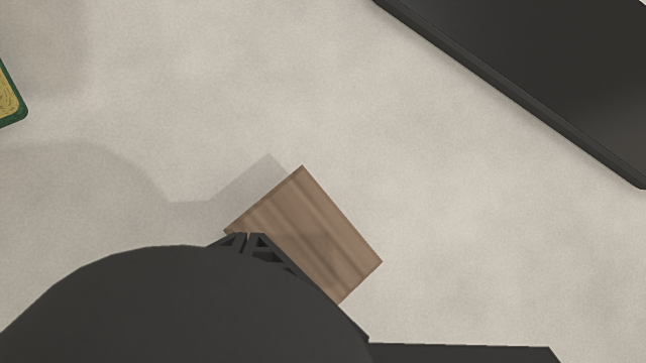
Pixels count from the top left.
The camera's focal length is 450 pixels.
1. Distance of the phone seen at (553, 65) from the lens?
7.1 inches
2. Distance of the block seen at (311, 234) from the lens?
5.2 inches
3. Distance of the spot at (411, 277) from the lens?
6.4 inches
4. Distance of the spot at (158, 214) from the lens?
5.7 inches
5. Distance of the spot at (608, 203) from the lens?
7.4 inches
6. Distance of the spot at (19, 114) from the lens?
5.3 inches
